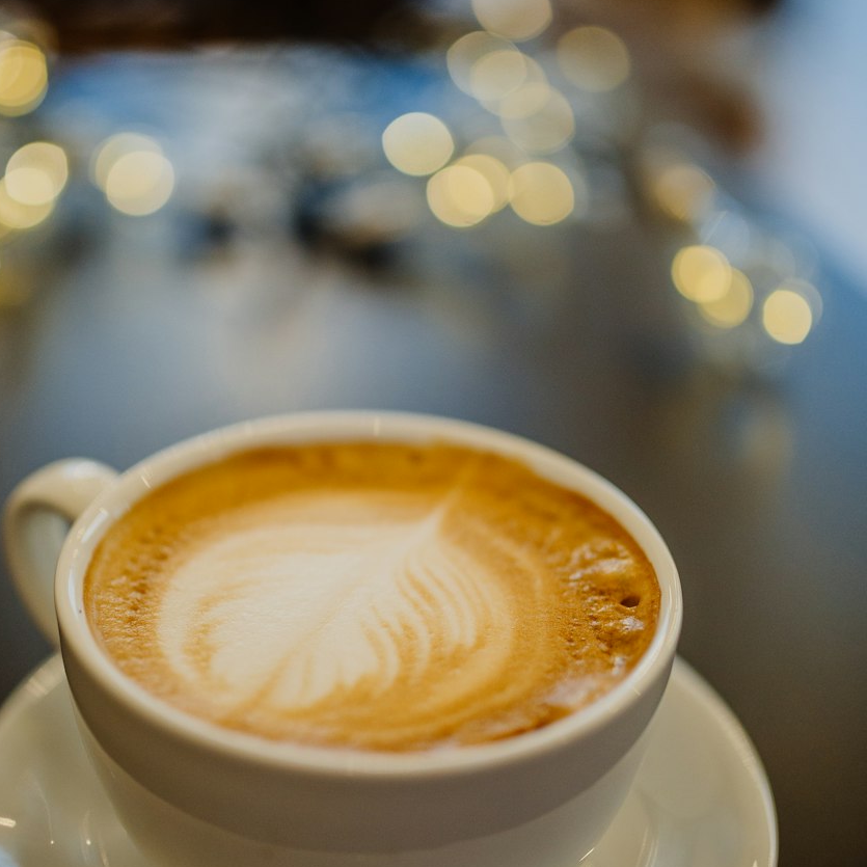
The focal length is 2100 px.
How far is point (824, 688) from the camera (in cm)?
45.7
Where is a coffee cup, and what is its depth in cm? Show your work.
Position in the image: (377, 743)
Opposite edges: (8, 561), (633, 766)
Size in pixels = sqrt((633 - 8)^2 + (766 - 561)^2) = 658 px
Real size ≈ 11.2 cm
Depth = focal length * real size / size in pixels = 2100 * 11.2 / 658 = 35.7 cm
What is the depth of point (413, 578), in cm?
39.2
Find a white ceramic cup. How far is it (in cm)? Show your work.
Position in the image: (335, 804)
Opposite edges: (18, 589), (583, 856)
Size in pixels = sqrt((583 - 18)^2 + (856 - 589)^2) = 625 px
Real size ≈ 10.3 cm
Depth = focal length * real size / size in pixels = 2100 * 10.3 / 625 = 34.6 cm
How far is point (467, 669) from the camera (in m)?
0.363
